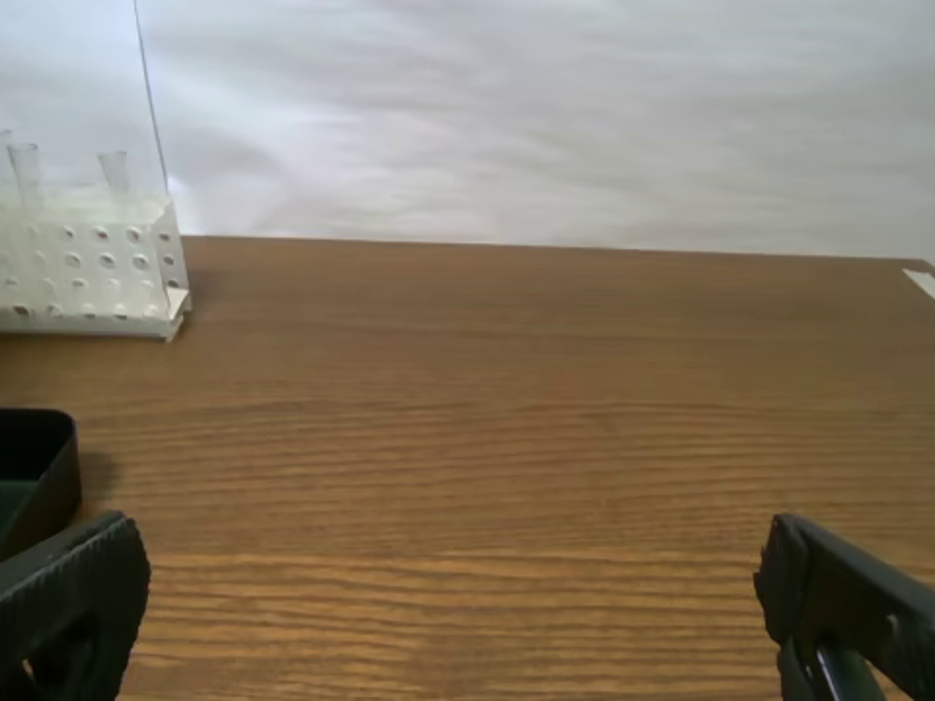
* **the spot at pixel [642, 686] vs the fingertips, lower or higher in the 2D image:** Lower.
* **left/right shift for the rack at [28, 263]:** 0.298 m to the left.
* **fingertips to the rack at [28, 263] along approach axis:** 0.291 m.
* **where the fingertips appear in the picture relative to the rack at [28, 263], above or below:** Below.
